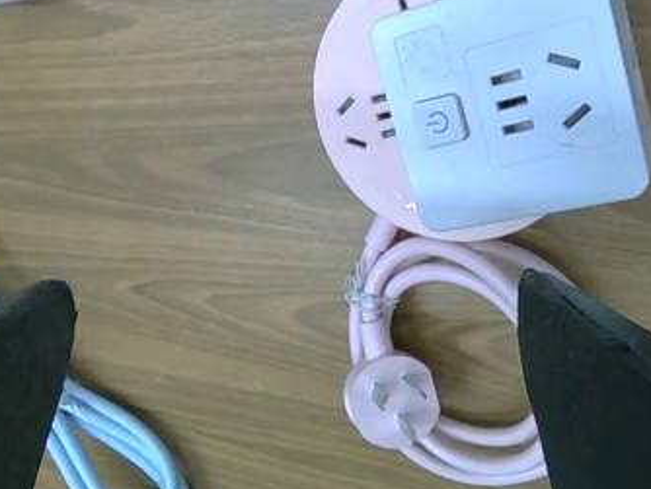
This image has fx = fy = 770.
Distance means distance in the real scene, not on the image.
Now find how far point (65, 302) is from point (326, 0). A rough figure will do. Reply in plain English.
Roughly 19cm in a straight line.

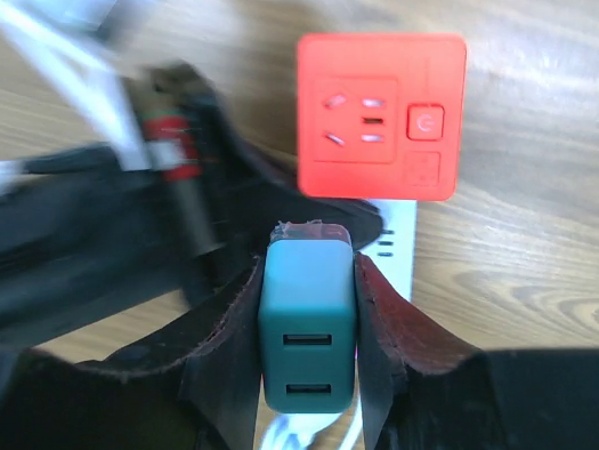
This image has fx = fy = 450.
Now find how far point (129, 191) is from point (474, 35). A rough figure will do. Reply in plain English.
Roughly 19cm in a straight line.

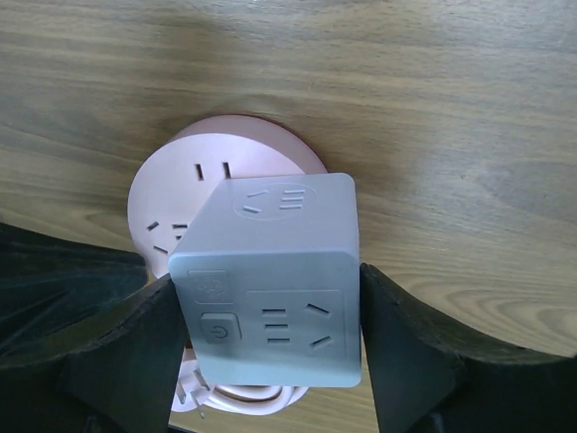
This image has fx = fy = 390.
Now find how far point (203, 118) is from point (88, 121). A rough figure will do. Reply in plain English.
Roughly 7cm in a straight line.

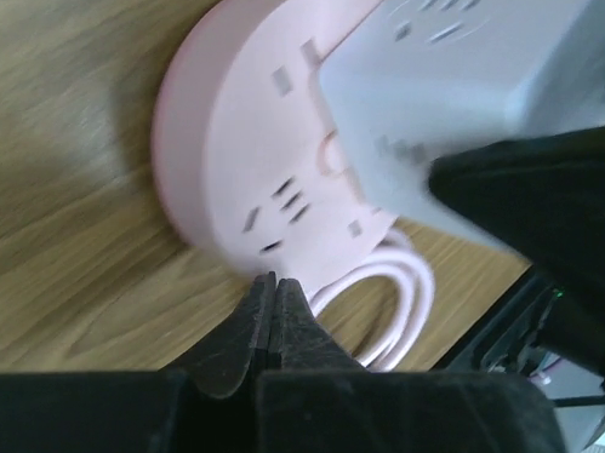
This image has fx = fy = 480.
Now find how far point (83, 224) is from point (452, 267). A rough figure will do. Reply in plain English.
Roughly 23cm in a straight line.

